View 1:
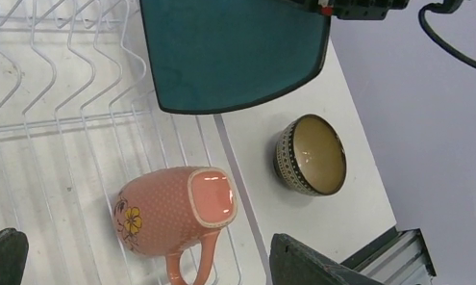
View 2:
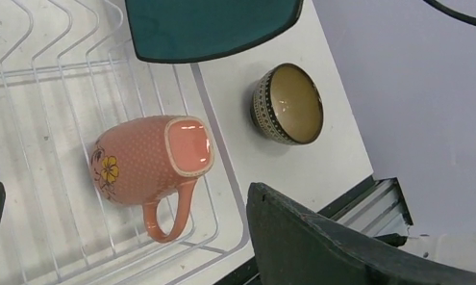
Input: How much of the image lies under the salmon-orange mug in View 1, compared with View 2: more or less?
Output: less
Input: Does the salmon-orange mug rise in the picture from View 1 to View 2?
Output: yes
